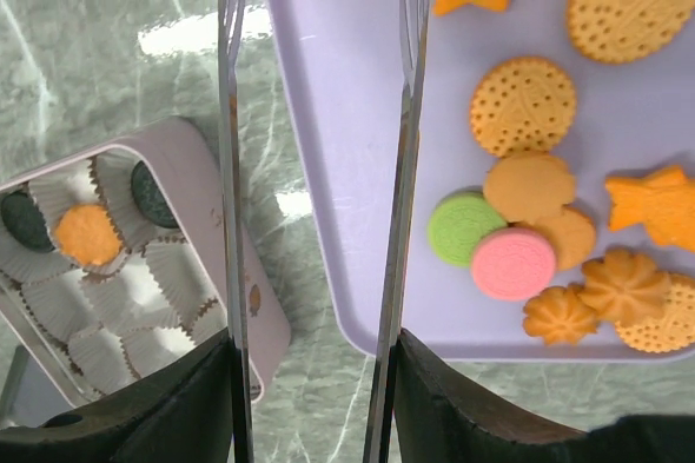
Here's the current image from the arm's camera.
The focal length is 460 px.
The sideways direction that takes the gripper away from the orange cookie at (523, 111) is left.
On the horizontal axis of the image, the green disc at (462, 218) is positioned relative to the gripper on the right.
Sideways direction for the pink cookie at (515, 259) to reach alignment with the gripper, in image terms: left.
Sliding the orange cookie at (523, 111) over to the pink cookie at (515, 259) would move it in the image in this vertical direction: down.
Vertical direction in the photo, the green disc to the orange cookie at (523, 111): up.
